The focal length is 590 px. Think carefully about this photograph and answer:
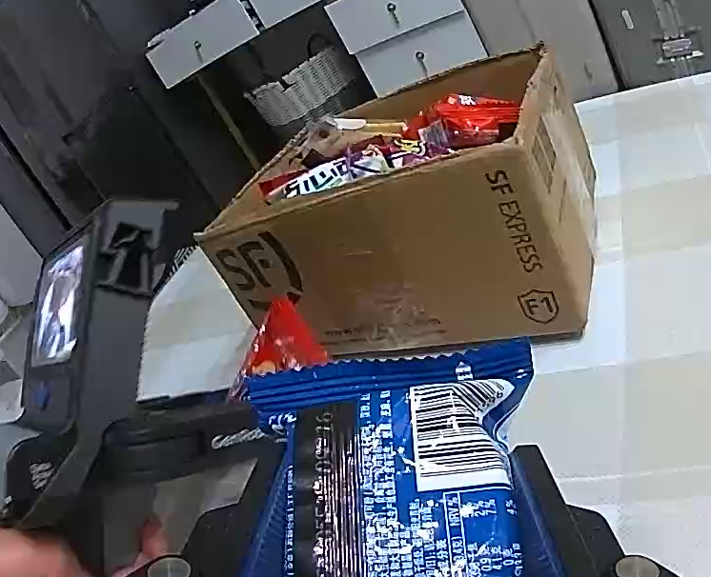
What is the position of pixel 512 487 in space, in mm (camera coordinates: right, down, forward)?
(28, 36, 97)

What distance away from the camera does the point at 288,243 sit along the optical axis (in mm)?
324

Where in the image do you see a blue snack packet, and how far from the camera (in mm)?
[402,535], 94 mm

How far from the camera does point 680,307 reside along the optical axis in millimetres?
273

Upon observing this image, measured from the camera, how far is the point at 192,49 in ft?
6.10

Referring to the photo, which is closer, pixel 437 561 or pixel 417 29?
pixel 437 561

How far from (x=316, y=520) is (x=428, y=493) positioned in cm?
2.1

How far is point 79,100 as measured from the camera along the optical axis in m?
2.19

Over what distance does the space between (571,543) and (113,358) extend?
0.17m

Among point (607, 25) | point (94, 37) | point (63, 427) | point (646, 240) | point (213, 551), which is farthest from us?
point (94, 37)

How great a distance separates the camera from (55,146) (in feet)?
7.99

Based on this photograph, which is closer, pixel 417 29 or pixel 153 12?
pixel 417 29

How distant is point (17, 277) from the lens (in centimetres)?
326.8

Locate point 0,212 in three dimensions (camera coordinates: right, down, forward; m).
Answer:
(-2.090, -0.464, 2.963)

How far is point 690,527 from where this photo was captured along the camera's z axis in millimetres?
186

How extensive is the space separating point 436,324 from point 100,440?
0.632ft

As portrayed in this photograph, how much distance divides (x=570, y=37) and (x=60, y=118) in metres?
2.09

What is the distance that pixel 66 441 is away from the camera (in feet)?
0.58
